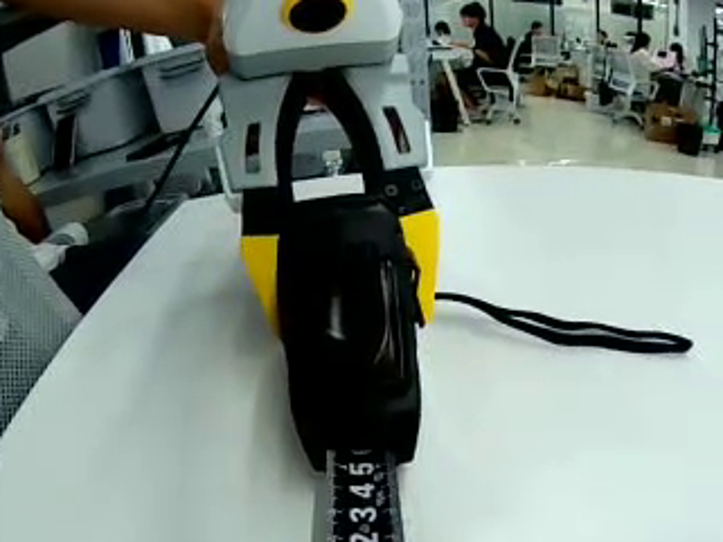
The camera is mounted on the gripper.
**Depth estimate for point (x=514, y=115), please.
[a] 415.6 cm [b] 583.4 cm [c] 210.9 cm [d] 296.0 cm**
a

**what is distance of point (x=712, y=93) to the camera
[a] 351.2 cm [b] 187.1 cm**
a

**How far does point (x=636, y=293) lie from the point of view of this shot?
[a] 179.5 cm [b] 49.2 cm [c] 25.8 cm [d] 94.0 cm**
c

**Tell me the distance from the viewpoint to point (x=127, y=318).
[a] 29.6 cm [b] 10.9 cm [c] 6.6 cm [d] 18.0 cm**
a

